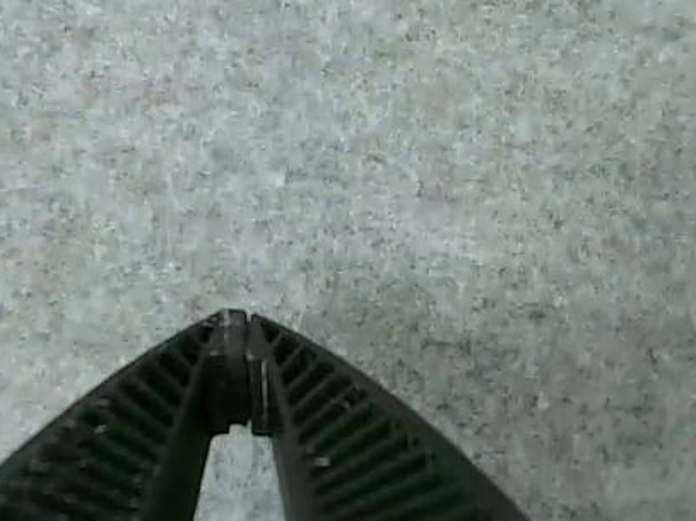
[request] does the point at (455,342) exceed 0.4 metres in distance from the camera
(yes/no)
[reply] no
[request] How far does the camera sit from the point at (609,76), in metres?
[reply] The point at (609,76) sits about 0.178 metres away.
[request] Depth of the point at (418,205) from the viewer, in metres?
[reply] Estimated at 0.167 metres.
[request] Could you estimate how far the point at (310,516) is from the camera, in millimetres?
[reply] The point at (310,516) sits about 89 millimetres away.
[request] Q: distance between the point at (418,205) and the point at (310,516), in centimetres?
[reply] They're about 8.9 centimetres apart.
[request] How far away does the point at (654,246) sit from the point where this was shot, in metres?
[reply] Looks like 0.168 metres.
